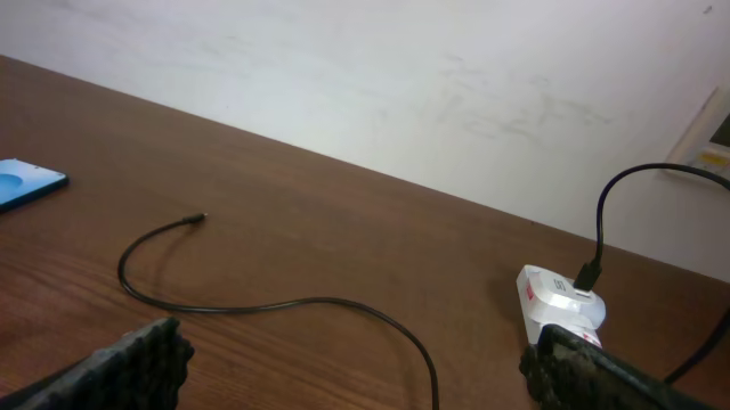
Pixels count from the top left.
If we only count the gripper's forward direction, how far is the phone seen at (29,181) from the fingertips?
27.8 cm
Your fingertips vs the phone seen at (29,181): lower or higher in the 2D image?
Lower
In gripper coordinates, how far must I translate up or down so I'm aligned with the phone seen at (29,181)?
Down 6.4 cm
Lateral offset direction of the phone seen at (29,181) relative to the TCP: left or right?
Left
